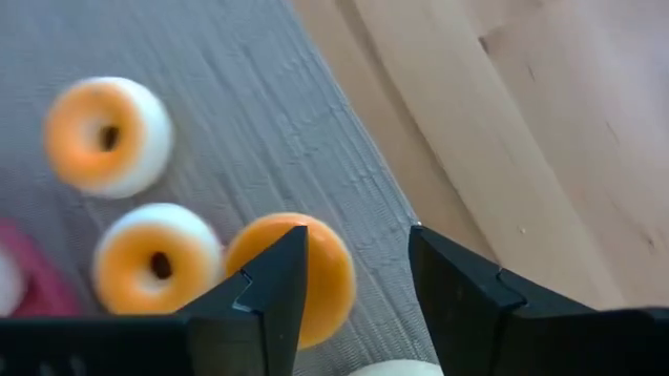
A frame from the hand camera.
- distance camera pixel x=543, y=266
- 0.135 m
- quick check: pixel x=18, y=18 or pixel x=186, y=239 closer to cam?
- pixel x=186, y=239
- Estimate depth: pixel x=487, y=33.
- 0.139 m
